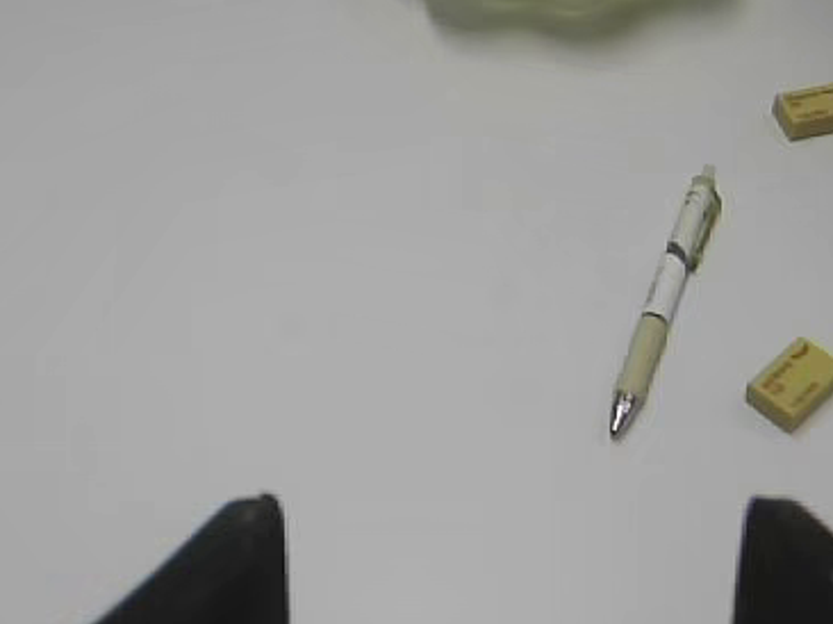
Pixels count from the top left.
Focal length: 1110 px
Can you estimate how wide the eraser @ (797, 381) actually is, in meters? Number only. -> 0.021
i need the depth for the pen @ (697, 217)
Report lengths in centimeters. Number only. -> 45.7
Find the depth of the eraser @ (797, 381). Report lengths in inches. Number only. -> 15.5
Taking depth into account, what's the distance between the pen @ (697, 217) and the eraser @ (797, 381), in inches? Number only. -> 3.6
